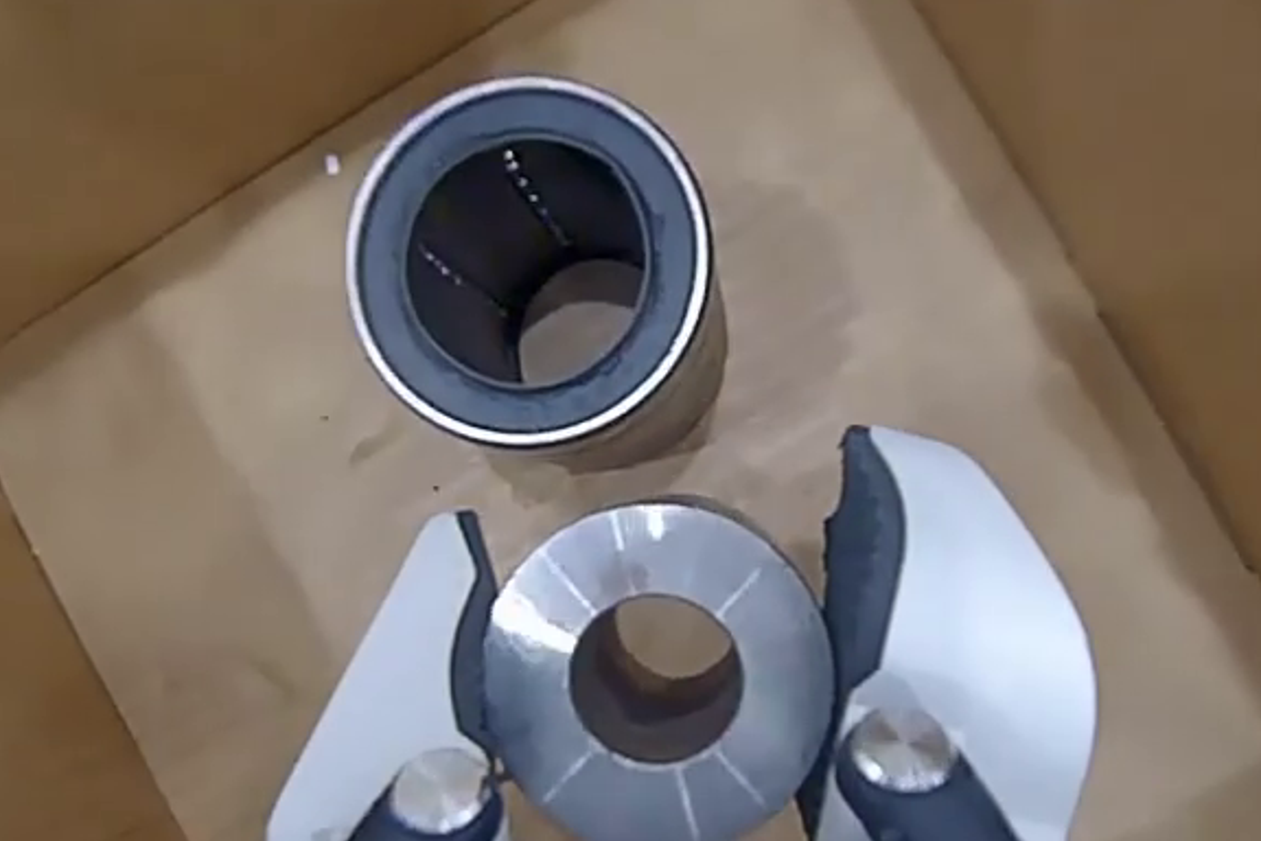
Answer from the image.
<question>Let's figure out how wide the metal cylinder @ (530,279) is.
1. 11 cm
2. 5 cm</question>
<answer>2</answer>
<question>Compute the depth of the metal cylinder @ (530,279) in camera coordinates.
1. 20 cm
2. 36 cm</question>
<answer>1</answer>
